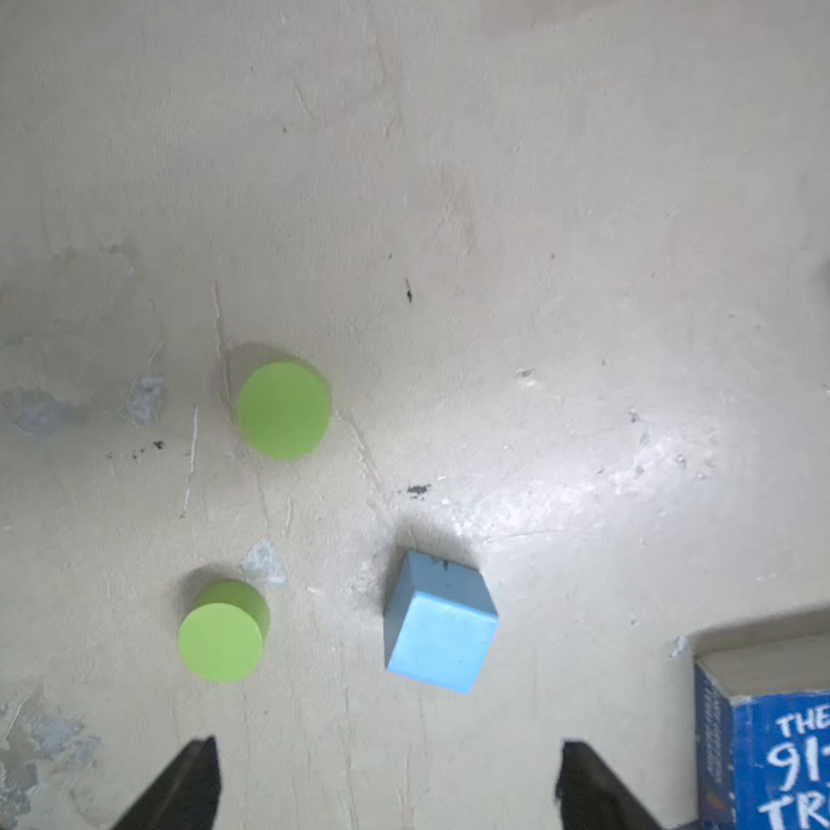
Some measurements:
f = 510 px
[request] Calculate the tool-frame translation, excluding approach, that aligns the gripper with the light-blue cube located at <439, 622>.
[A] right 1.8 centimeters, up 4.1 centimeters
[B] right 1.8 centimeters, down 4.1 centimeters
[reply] B
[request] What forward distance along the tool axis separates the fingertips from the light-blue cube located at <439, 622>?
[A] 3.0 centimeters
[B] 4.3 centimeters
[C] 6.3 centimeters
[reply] C
